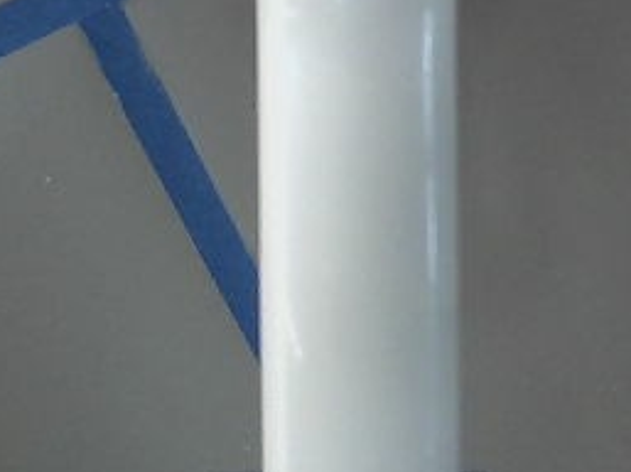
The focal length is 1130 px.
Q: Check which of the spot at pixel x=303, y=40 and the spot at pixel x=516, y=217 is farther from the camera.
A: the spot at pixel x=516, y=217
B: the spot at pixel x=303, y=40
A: A
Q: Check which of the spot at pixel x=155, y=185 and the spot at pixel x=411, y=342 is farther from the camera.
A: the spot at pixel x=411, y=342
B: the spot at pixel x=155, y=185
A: B
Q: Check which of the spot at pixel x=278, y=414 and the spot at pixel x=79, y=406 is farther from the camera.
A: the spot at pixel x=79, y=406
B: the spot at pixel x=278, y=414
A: A
